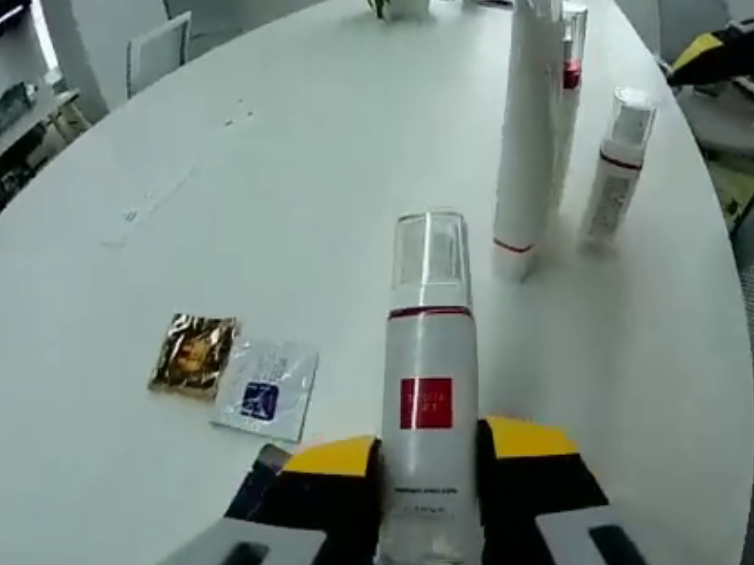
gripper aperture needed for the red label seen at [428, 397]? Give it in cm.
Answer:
1.4 centimeters
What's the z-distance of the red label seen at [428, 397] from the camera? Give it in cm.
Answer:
9.9 centimeters
